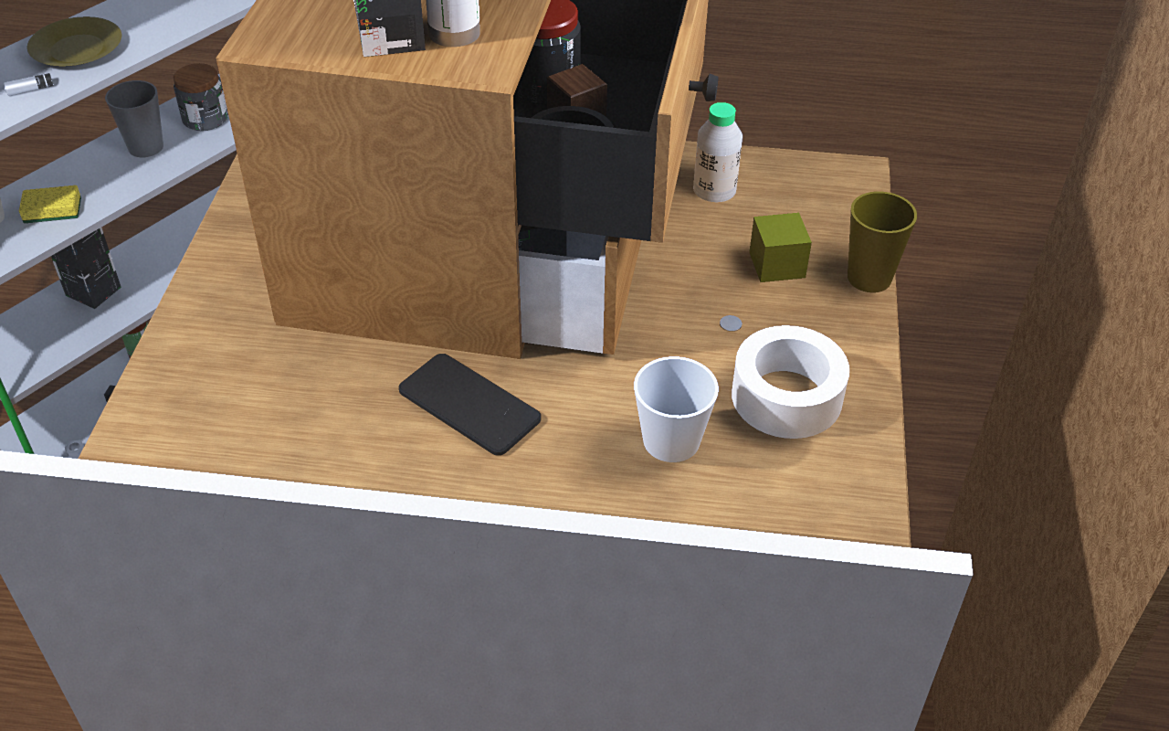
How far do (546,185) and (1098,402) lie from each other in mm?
664

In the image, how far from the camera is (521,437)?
1318 mm

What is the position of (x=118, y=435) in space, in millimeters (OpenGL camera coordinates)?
(-470, -70, -1320)

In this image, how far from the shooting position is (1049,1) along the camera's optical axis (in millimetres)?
3725

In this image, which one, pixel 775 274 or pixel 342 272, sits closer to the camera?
pixel 342 272

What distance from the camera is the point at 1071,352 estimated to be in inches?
61.37

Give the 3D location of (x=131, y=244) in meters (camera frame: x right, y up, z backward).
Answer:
(-0.886, 0.237, -2.562)

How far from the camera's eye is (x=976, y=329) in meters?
2.78

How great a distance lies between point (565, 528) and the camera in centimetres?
104.1

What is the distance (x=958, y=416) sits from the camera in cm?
260.6

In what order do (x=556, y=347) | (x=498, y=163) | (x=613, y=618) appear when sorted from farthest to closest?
(x=556, y=347)
(x=498, y=163)
(x=613, y=618)

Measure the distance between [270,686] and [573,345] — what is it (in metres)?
0.46

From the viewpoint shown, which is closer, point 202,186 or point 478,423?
point 478,423

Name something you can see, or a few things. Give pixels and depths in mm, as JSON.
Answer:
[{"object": "coin", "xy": [731, 323], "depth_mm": 1438}]

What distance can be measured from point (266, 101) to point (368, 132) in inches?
3.88

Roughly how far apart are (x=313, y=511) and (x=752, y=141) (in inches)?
93.32

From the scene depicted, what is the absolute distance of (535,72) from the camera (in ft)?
4.57

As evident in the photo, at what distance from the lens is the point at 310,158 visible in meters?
1.26
